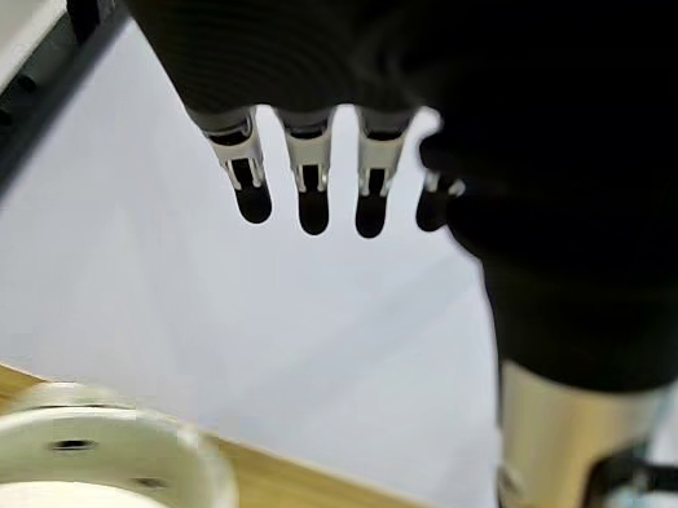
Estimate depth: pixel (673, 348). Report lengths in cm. 5.6 cm
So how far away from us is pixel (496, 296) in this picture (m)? 0.068 m
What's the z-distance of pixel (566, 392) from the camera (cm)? 6.1 cm
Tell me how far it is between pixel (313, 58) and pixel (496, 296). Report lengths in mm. 51 mm
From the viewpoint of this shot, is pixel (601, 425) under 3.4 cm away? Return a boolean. false
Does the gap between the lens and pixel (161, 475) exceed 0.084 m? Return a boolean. true
